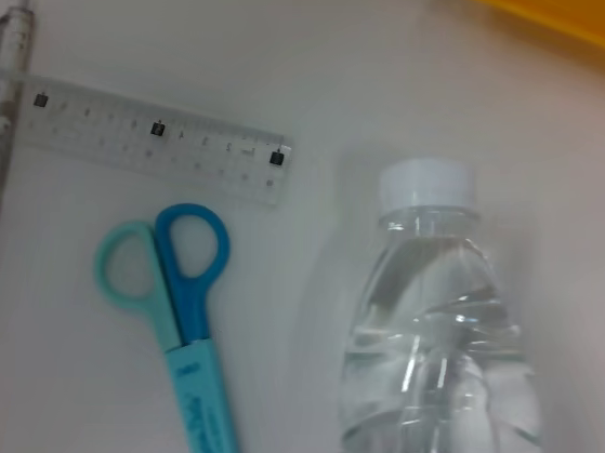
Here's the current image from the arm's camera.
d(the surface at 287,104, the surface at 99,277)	0.10 meters
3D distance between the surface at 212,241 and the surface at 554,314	0.13 meters
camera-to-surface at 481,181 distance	0.25 meters
